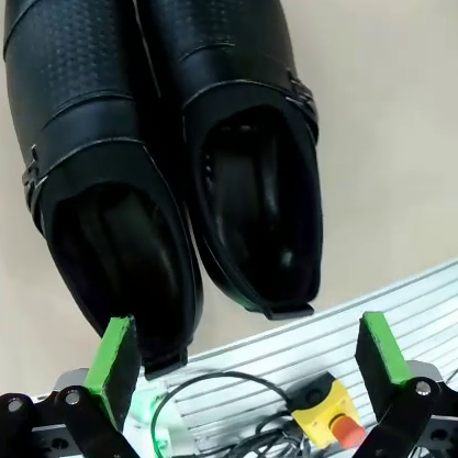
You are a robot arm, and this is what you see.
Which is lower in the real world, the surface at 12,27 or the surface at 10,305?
The surface at 10,305 is lower.
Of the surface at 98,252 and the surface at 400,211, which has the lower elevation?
It's the surface at 400,211.
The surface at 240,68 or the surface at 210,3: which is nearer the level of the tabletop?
The surface at 210,3 is lower.
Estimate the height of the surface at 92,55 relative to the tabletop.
Its height is 6.7 cm.
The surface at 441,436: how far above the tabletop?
Its height is 20.5 cm.
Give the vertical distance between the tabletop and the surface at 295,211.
It's 8.1 cm up.
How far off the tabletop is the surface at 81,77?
It's 7.3 cm up.
